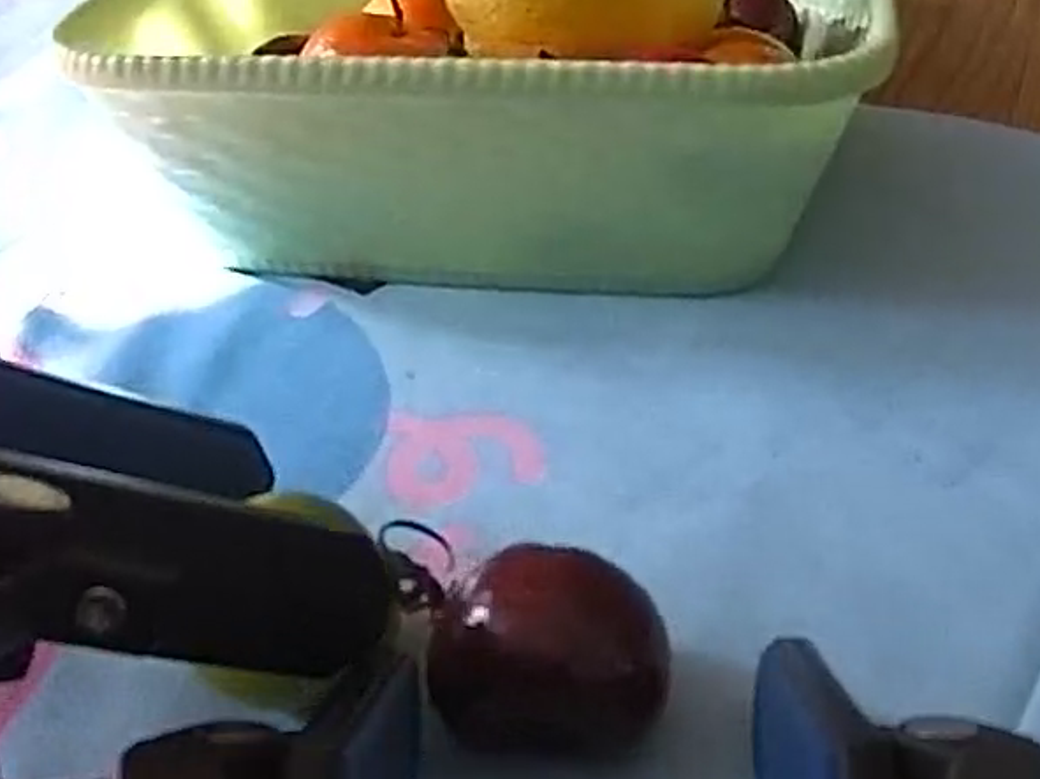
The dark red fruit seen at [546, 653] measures 0.03 m across.
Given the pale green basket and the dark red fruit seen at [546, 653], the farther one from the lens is the pale green basket.
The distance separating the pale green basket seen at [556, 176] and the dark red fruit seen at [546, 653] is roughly 0.11 m.
